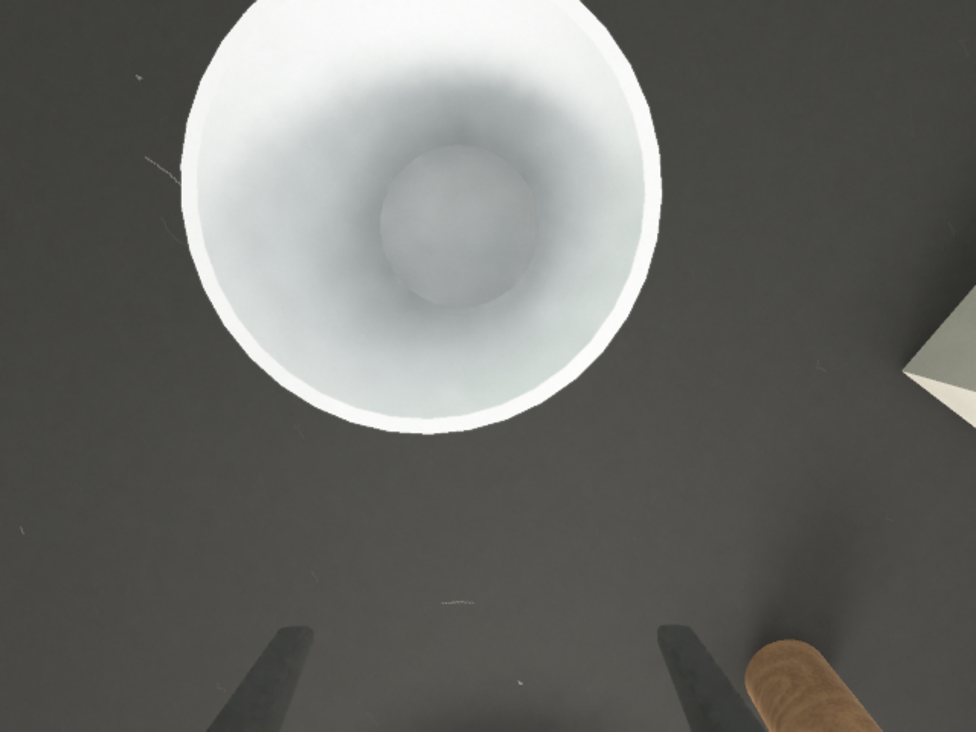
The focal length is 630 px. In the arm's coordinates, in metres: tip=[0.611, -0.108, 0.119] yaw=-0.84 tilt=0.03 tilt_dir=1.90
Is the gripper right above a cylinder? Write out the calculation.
Cylinder: pixel (802, 691)
Going straight down, the gripper lands at: (494, 441)
Gap right in the image ≈ 0.112 m
Gap up in the image ≈ -0.086 m
Image right, in the arm's axes = (cos(yaw), sin(yaw)) = (cos(-0.84), sin(-0.84)) = (0.667, -0.745)
Image up, in the arm's axes = (-sin(yaw), cos(yaw)) = (0.745, 0.667)
Move = gap right × image right + gap up × image up = 0.112 × (0.667, -0.745) + (-0.086) × (0.745, 0.667) = (0.011, -0.141) m
New position = tip + move = (0.611, -0.108) + (0.011, -0.141) = (0.622, -0.249) m
Length of the move = √(0.011² + (-0.141)²) = 0.141 m
Lined up (within 0.02 m)? 0.141 ≥ 0.02, so no
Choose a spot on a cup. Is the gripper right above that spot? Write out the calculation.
Cup: pixel (421, 202)
Going straight down, the gripper lands at: (494, 441)
Gap right in the image ≈ -0.025 m
Gap up in the image ≈ 0.090 m
Image right, in the arm's axes = (cos(yaw), sin(yaw)) = (cos(-0.84), sin(-0.84)) = (0.667, -0.745)
Image up, in the arm's axes = (-sin(yaw), cos(yaw)) = (0.745, 0.667)
Move = gap right × image right + gap up × image up = -0.025 × (0.667, -0.745) + 0.090 × (0.745, 0.667) = (0.050, 0.079) m
New position = tip + move = (0.611, -0.108) + (0.050, 0.079) = (0.661, -0.029) m
Length of the move = √(0.050² + 0.079²) = 0.093 m
Lined up (within 0.02 m)? 0.093 ≥ 0.02, so no
